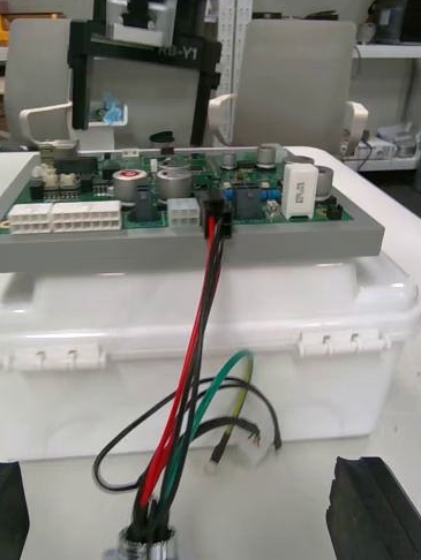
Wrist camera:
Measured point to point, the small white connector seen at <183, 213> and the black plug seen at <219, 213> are 18mm apart.
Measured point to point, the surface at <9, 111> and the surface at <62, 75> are 327mm apart.
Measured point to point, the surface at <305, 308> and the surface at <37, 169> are 188mm apart.
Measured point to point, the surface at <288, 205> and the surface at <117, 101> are 2666mm apart.
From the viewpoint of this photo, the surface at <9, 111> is 1828mm away.
